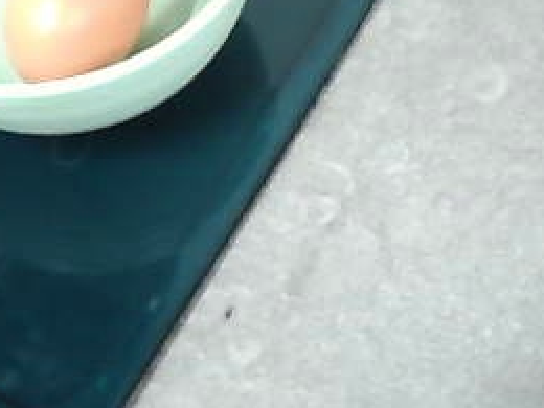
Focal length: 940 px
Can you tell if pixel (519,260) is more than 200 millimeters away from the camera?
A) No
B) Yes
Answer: B
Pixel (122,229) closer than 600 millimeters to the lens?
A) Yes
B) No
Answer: A
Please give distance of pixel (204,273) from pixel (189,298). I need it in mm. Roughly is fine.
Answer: 10 millimeters.
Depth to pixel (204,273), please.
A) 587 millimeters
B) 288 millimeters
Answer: B
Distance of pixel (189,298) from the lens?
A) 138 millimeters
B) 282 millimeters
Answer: B
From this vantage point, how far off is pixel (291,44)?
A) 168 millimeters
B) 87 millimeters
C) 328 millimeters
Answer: C
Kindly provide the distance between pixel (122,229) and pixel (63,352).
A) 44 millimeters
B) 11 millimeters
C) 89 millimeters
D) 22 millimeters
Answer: A
